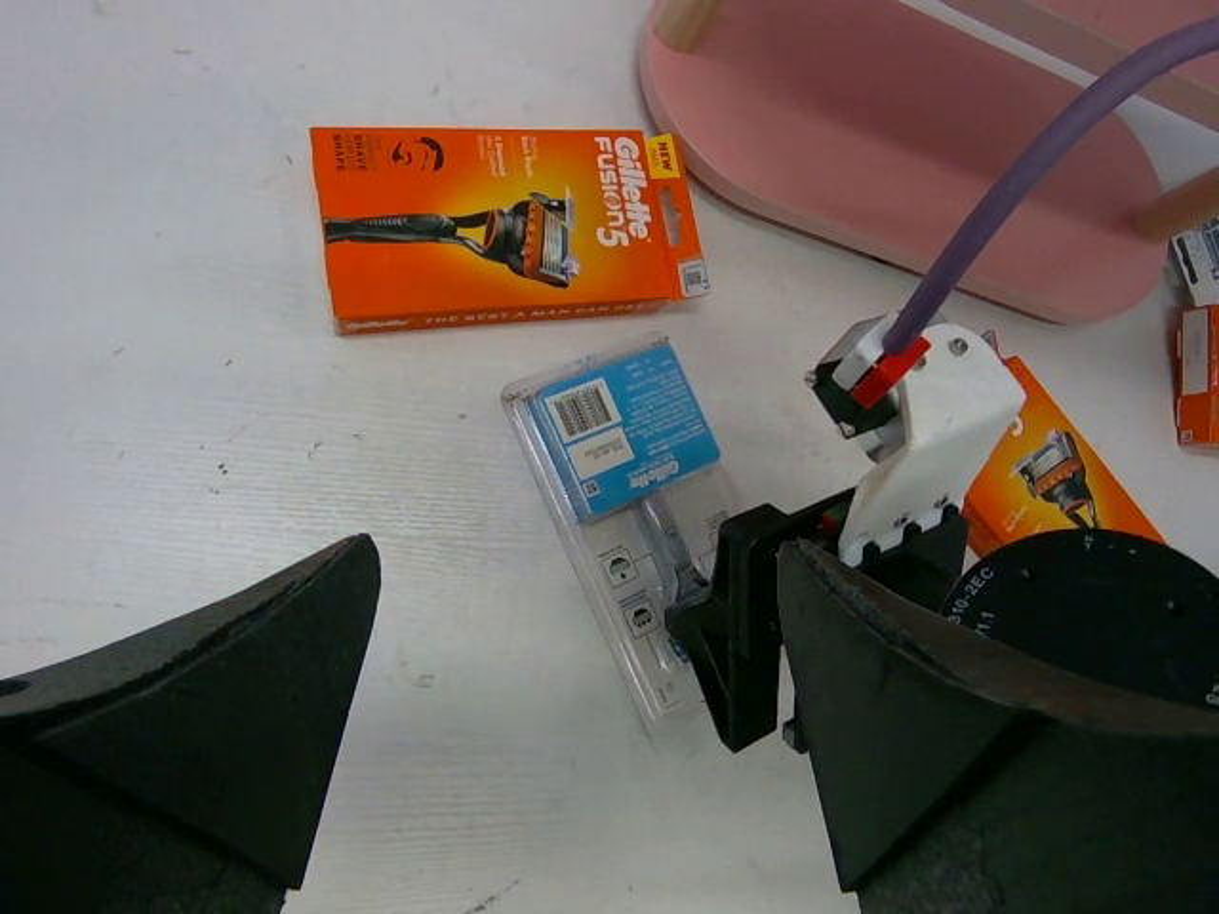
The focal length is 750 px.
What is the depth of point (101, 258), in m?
0.341
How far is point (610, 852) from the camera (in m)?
0.361
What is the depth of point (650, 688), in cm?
38.1
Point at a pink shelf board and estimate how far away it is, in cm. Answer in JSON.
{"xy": [858, 122], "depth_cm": 45.4}
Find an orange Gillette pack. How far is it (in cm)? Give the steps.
Location: (454, 227)
Edge pixels: (324, 231), (693, 210)
Size in the image = √((693 - 324)² + (231 - 210)²) = 370 px
Physical size ≈ 19.4 cm
Depth = focal length · physical size / size in the image = 750 · 19.4 / 370 = 39.3 cm
